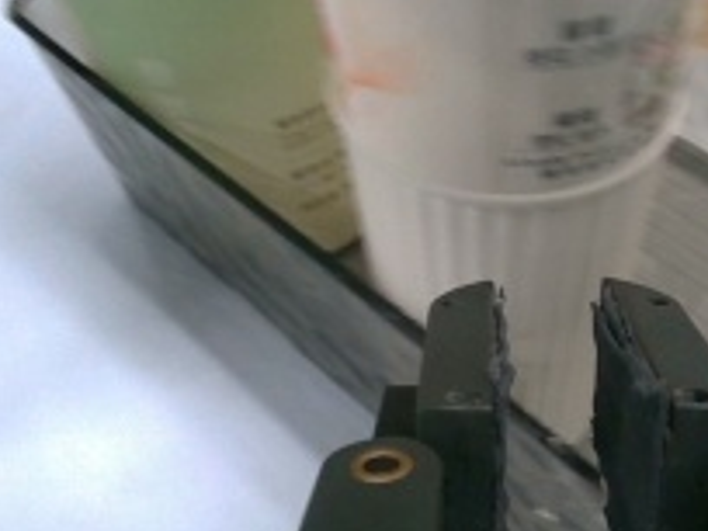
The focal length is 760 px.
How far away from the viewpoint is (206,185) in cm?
18.0

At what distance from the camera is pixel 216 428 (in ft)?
0.726

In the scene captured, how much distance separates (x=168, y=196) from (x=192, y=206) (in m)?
0.017

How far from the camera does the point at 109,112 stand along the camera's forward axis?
203 mm

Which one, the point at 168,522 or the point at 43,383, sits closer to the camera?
the point at 168,522

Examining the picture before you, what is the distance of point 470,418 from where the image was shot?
7.3 centimetres

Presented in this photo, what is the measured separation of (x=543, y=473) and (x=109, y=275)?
17.7 centimetres

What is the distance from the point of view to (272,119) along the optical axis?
0.194 metres

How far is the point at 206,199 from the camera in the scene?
0.621ft

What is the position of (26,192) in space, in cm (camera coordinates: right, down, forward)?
(-11.2, -2.5, 28.6)

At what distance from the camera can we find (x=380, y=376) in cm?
17.8

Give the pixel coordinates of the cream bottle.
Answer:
[532, 95]

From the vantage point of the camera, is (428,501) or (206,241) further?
(206,241)

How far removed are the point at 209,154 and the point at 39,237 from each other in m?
0.102

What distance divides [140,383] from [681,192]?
0.183 metres

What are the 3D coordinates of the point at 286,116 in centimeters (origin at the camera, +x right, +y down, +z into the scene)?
(-1.6, -3.7, 19.4)

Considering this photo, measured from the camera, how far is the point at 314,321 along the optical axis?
19.2 cm
